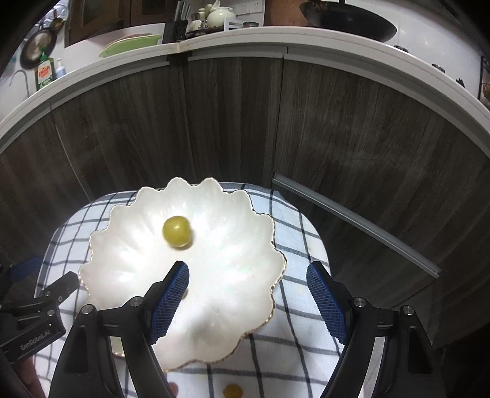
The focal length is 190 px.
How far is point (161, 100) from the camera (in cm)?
49.9
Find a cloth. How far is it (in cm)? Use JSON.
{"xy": [294, 343], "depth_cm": 18.8}
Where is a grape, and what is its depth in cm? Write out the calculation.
Pixel: (178, 231)
Edges: (177, 215), (177, 249)
Size in the image = 249 - 215 = 34 px
Real size ≈ 5.1 cm
Depth = focal length * real size / size in the image = 190 * 5.1 / 34 = 28.5 cm
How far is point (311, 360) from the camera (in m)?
0.167
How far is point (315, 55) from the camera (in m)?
0.255
